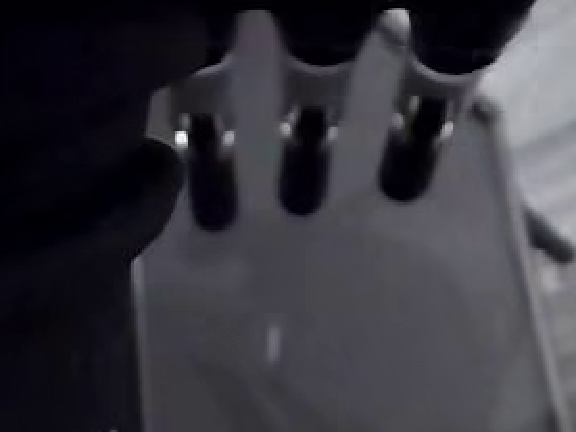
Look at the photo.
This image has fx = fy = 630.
Roughly how far is the spot at pixel (420, 163) from the spot at pixel (330, 124) in the actual scene?
A) 48 mm B) 80 mm C) 28 mm

C

depth of the spot at pixel (420, 163)
A) 154 mm B) 309 mm C) 76 mm D) 38 mm

A

Guess how far the spot at pixel (316, 84) is from the lens.
A) 117 mm B) 48 mm C) 75 mm D) 183 mm

A

What's the camera depth reading for the spot at pixel (109, 243)?
A) 41 mm B) 65 mm

B

